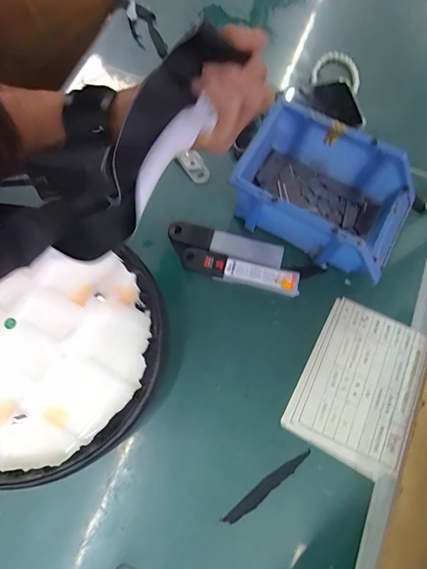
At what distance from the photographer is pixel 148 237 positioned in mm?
387

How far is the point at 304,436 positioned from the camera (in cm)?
33.5

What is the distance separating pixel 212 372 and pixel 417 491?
217 mm

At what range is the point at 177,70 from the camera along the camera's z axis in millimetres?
240

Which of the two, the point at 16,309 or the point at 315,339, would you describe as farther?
the point at 315,339

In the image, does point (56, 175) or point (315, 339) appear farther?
point (315, 339)

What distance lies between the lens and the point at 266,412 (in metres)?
0.342

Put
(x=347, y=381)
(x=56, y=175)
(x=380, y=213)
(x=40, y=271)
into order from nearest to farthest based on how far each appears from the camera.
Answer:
(x=56, y=175) < (x=40, y=271) < (x=347, y=381) < (x=380, y=213)

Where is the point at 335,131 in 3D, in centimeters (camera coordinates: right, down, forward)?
(12.5, -15.7, 35.1)

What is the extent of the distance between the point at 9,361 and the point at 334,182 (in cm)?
38.2

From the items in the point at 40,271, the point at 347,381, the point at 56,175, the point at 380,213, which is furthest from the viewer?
the point at 380,213

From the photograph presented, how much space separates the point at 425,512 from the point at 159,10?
671 mm

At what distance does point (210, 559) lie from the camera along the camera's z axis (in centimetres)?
30.1

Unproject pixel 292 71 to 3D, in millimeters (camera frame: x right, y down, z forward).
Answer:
(105, -285, 458)

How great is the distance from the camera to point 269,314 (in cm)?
37.1

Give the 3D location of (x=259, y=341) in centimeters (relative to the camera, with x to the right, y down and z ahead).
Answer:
(4.9, 6.0, 36.2)

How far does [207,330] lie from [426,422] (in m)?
0.232

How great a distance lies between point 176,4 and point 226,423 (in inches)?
22.20

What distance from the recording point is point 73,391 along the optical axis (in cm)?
29.3

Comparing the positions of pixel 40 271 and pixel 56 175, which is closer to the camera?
pixel 56 175

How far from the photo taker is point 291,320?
0.369 meters

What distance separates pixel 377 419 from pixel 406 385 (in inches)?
1.85

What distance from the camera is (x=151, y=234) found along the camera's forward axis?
0.387 metres
